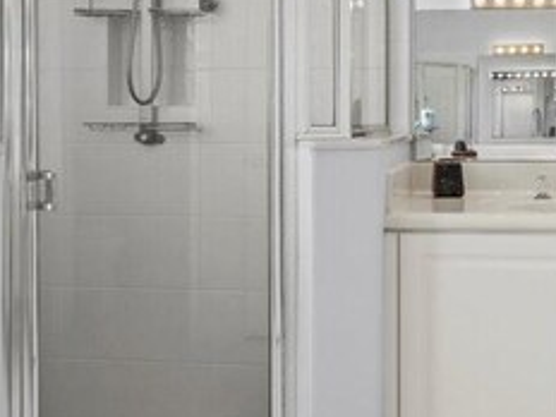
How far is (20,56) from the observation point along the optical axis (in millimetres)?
1569

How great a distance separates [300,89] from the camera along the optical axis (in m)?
1.82

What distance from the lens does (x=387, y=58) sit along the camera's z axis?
105 inches

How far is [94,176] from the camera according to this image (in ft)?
5.66

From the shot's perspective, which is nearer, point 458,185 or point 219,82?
point 219,82

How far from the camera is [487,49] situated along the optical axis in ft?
8.53

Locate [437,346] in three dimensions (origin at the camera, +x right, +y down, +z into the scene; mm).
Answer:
(426, 361, 2067)

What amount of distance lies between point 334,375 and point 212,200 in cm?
50

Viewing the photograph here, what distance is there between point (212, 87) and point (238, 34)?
135 millimetres

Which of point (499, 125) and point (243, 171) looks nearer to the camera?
point (243, 171)

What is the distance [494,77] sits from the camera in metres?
2.60

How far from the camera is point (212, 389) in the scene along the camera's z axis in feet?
6.18

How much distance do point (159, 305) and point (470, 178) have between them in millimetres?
1233

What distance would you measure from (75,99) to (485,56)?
4.86 ft

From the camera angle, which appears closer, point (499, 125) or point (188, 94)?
point (188, 94)

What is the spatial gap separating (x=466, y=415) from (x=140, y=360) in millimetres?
849

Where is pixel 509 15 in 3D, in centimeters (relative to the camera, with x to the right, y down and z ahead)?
(79, -66, 257)

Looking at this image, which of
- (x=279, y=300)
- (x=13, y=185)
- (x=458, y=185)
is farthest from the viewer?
(x=458, y=185)

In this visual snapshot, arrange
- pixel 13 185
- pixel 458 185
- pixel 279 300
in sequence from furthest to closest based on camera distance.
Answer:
pixel 458 185 → pixel 279 300 → pixel 13 185

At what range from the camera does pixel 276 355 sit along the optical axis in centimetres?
189

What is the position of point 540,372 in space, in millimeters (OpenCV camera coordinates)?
(683, 426, 1996)

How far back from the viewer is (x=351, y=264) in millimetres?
1876

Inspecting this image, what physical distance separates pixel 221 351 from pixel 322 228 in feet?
1.17
